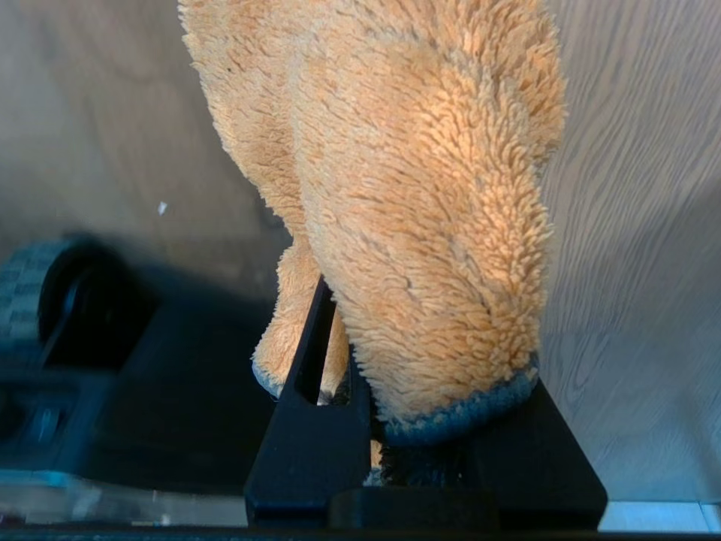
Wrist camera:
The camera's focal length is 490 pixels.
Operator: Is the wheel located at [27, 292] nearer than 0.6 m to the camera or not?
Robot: Yes
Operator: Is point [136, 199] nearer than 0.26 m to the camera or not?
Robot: No
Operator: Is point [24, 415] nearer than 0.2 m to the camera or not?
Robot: No
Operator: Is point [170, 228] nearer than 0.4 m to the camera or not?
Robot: No
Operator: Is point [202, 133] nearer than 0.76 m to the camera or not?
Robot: Yes
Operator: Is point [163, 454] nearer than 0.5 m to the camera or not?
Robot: Yes
